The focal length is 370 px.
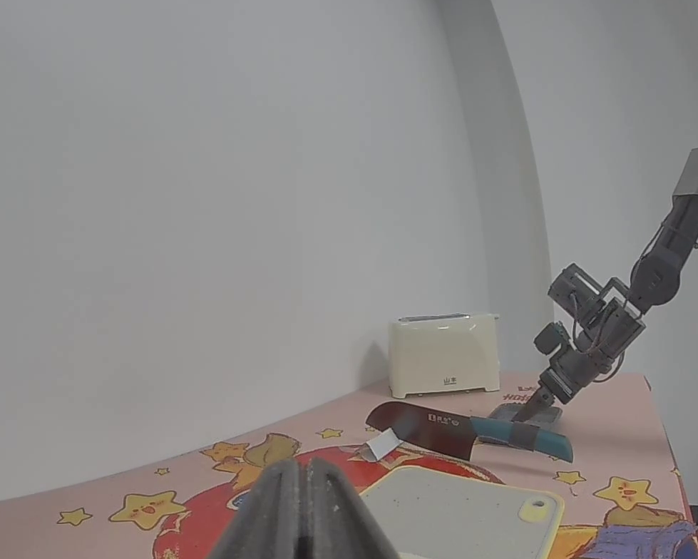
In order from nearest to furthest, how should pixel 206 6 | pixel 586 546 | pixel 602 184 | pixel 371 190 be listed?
pixel 586 546, pixel 206 6, pixel 371 190, pixel 602 184

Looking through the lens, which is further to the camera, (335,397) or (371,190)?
(371,190)

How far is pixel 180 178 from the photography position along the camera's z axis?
52.9 cm

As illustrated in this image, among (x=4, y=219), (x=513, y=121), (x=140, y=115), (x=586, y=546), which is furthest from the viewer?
(x=513, y=121)

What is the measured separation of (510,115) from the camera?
1615mm

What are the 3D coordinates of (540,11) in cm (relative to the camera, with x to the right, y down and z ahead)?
(96.7, -127.6, 146.8)

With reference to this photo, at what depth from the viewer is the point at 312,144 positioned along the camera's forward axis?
0.795 metres

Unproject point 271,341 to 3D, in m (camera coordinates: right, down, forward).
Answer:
(-0.136, 0.111, 0.649)

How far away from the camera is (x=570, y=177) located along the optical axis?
1.481 m

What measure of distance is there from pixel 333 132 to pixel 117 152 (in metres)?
0.534

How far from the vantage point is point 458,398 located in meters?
0.735

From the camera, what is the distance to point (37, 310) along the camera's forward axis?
0.346m

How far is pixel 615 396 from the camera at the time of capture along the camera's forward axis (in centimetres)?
61.1

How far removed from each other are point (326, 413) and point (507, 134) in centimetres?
154.3

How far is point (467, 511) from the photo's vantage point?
331 millimetres

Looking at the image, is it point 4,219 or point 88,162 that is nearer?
point 4,219

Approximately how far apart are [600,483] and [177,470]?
516 millimetres

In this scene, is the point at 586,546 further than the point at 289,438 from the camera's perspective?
No

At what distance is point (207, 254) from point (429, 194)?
894 mm

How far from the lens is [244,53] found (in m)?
0.655

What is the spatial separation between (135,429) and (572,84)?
1.967 meters

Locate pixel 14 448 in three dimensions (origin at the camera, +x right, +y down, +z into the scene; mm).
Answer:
(-380, 203, 300)

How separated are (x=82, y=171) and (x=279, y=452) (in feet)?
1.583
